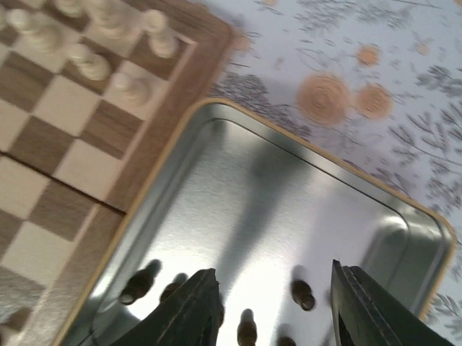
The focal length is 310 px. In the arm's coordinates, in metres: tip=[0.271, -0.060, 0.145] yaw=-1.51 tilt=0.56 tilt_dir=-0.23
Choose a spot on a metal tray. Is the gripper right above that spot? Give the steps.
Metal tray: at (255, 208)
Going straight down, the gripper lands at: (252, 239)
Offset right in the picture ≈ 0.002 m
Offset up in the picture ≈ 0.023 m
Picture right, in the arm's axes = (cos(yaw), sin(yaw)) = (cos(-1.51), sin(-1.51)) = (0.061, -0.998)
Picture up, in the arm's axes = (-sin(yaw), cos(yaw)) = (0.998, 0.061)
Move = offset right × picture right + offset up × picture up = 0.002 × (0.061, -0.998) + 0.023 × (0.998, 0.061) = (0.023, -0.001) m
New position = tip + move = (0.271, -0.060) + (0.023, -0.001) = (0.294, -0.061) m
Distance to move = √(0.023² + (-0.001)²) = 0.023 m
Lined up (within 0.02 m)? 0.023 ≥ 0.02, so no
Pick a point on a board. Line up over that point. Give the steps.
Board: at (66, 144)
Going straight down, the gripper lands at: (252, 239)
Offset right in the picture ≈ -0.117 m
Offset up in the picture ≈ 0.063 m
Picture right, in the arm's axes = (cos(yaw), sin(yaw)) = (cos(-1.51), sin(-1.51)) = (0.061, -0.998)
Picture up, in the arm's axes = (-sin(yaw), cos(yaw)) = (0.998, 0.061)
Move = offset right × picture right + offset up × picture up = -0.117 × (0.061, -0.998) + 0.063 × (0.998, 0.061) = (0.056, 0.121) m
New position = tip + move = (0.271, -0.060) + (0.056, 0.121) = (0.327, 0.061) m
Distance to move = √(0.056² + 0.121²) = 0.133 m
Already lined up (within 0.02 m)? 0.133 ≥ 0.02, so no
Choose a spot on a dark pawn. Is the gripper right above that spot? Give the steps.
Dark pawn: at (300, 288)
Going straight down, the gripper lands at: (252, 239)
Offset right in the picture ≈ 0.034 m
Offset up in the picture ≈ -0.034 m
Picture right, in the arm's axes = (cos(yaw), sin(yaw)) = (cos(-1.51), sin(-1.51)) = (0.061, -0.998)
Picture up, in the arm's axes = (-sin(yaw), cos(yaw)) = (0.998, 0.061)
Move = offset right × picture right + offset up × picture up = 0.034 × (0.061, -0.998) + (-0.034) × (0.998, 0.061) = (-0.032, -0.036) m
New position = tip + move = (0.271, -0.060) + (-0.032, -0.036) = (0.239, -0.096) m
Distance to move = √((-0.032)² + (-0.036)²) = 0.048 m
Lined up (within 0.02 m)? 0.048 ≥ 0.02, so no
